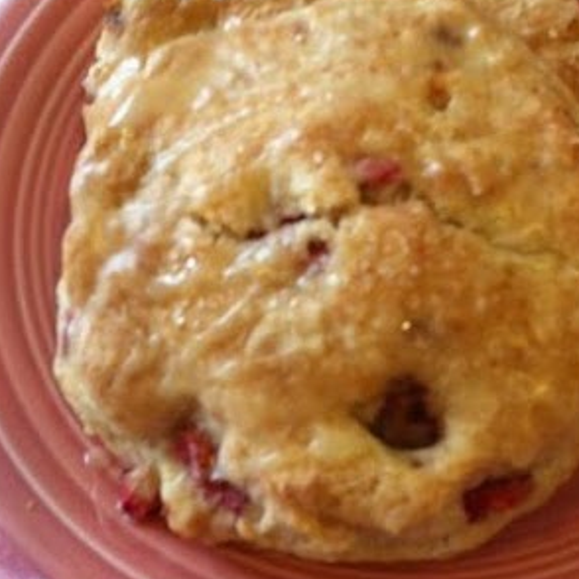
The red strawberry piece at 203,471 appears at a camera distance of 17 inches.
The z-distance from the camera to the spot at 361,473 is 17 inches.
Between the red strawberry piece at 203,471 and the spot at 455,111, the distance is 3 inches.
